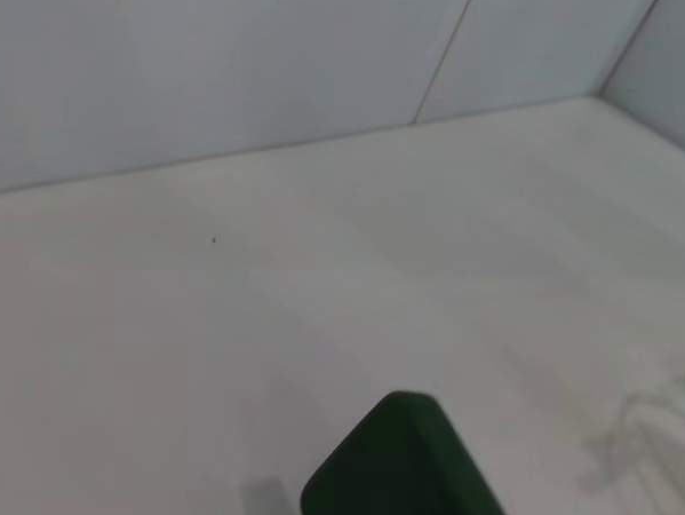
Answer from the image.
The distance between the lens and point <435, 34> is 0.52 m.
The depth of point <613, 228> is 0.57 m.
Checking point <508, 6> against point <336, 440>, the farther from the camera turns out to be point <508, 6>.
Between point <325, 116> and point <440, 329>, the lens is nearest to point <440, 329>.
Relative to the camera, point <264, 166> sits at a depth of 0.46 m.
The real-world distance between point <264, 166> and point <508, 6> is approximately 0.25 m.
